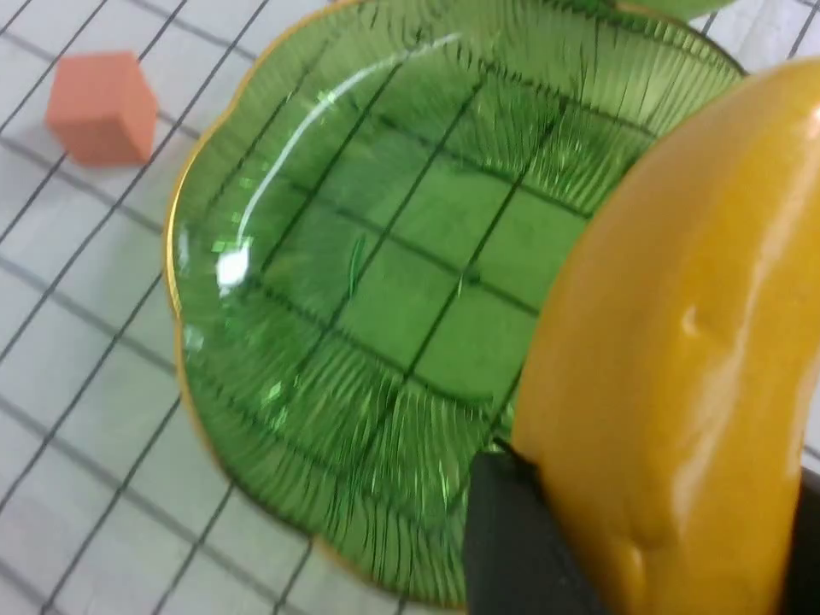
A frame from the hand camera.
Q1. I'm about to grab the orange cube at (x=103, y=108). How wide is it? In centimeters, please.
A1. approx. 5.1 centimeters

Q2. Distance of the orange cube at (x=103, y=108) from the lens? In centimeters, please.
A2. approx. 33.6 centimeters

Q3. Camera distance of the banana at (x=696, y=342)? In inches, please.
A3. approx. 3.7 inches

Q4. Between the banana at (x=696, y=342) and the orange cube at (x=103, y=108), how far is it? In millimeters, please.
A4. approx. 296 millimeters

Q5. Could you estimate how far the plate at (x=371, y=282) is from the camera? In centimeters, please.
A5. approx. 32.8 centimeters

